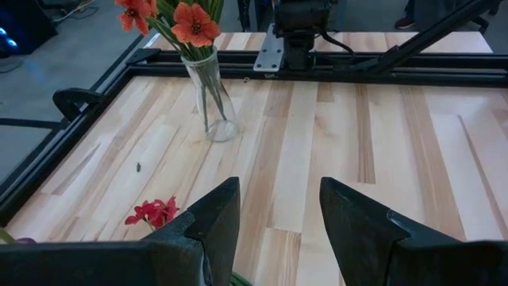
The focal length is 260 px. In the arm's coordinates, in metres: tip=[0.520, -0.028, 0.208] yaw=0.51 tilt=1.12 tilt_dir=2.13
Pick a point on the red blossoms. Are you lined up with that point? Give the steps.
Red blossoms: pixel (153, 214)
Spot straight below the gripper: below the image
Error right in the image ≈ -0.152 m
Error up in the image ≈ 0.092 m
Image right, in the arm's axes = (cos(yaw), sin(yaw)) = (cos(0.51), sin(0.51)) = (0.873, 0.488)
Image up, in the arm's axes = (-sin(yaw), cos(yaw)) = (-0.488, 0.873)
Move = error right * image right + error up * image up = -0.152 * (0.873, 0.488) + 0.092 * (-0.488, 0.873) = (-0.178, 0.006) m
Goal = tip + move = (0.520, -0.028) + (-0.178, 0.006) = (0.342, -0.022) m
Length of the move = sqrt((-0.178)^2 + 0.006^2) = 0.178 m
Lined up (within 0.02 m)? 0.178 >= 0.02, so no
